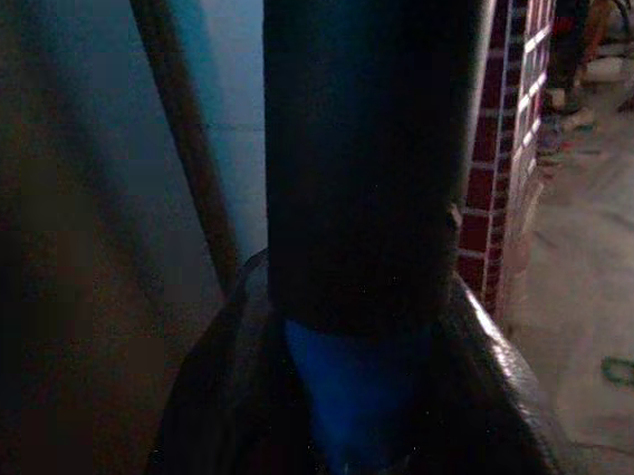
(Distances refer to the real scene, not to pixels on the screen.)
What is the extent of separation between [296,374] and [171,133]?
532 mm

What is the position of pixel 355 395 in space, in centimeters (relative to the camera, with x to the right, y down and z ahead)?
(0.5, 2.1, 6.1)

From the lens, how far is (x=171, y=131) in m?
0.544

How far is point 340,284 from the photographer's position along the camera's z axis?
0.056 m

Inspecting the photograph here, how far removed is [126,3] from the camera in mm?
469

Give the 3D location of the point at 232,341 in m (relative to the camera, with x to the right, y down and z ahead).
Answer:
(-0.012, 0.014, 0.062)

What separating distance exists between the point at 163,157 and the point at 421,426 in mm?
526

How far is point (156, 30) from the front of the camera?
1.728 feet

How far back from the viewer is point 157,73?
0.537m

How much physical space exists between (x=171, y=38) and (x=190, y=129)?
11.1 cm

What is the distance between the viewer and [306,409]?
0.204 ft

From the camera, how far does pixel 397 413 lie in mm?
64

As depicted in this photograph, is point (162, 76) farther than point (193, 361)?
Yes

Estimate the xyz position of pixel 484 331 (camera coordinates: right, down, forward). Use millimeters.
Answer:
(24, 14, 66)

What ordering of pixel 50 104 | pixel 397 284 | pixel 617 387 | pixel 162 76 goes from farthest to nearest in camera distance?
pixel 617 387 > pixel 162 76 > pixel 50 104 > pixel 397 284

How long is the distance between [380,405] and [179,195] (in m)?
0.542

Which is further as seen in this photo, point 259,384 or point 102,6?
point 102,6

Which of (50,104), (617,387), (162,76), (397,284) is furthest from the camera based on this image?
(617,387)

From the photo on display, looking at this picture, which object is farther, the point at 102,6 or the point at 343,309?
the point at 102,6

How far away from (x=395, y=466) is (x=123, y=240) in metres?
0.500

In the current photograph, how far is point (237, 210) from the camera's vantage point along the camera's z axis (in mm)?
692

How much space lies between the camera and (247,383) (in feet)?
0.187
